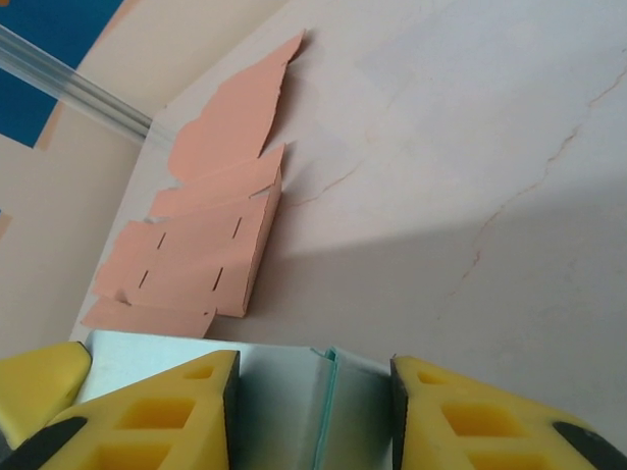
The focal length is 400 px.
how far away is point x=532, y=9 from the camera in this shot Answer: roughly 0.208 m
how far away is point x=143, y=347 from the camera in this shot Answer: roughly 0.132 m
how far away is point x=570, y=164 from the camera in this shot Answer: roughly 0.163 m
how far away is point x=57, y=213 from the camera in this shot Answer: roughly 0.622 m
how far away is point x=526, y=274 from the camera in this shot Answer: roughly 0.158 m
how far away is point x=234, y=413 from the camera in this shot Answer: roughly 0.083 m
